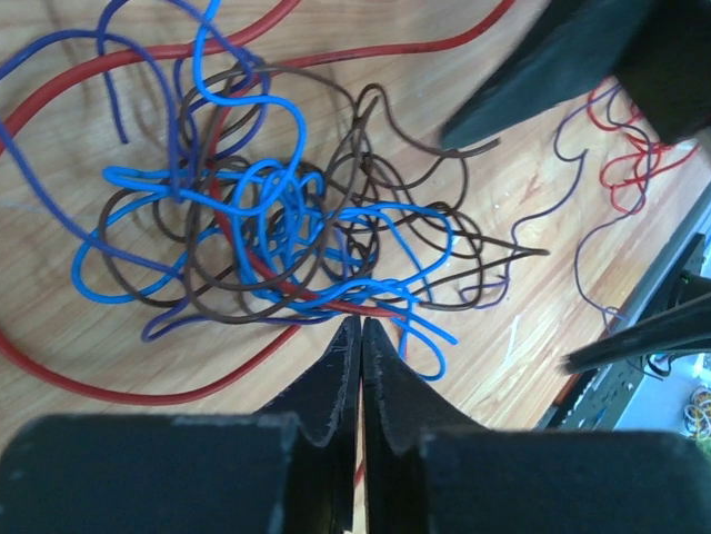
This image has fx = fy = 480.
far object the surface at (163, 201) vs the surface at (98, 60) ... the surface at (163, 201)
the surface at (583, 290) depth estimate ... 38.6 centimetres
Euclidean the surface at (328, 150)–the surface at (163, 201) ... 6.4 centimetres
depth at the surface at (254, 394) ... 18.3 centimetres
closest between the surface at (617, 268) and the surface at (328, 150) ... the surface at (328, 150)
camera depth of the surface at (464, 270) ... 26.1 centimetres
distance between the surface at (617, 268) and the surface at (464, 270) ... 24.7 centimetres
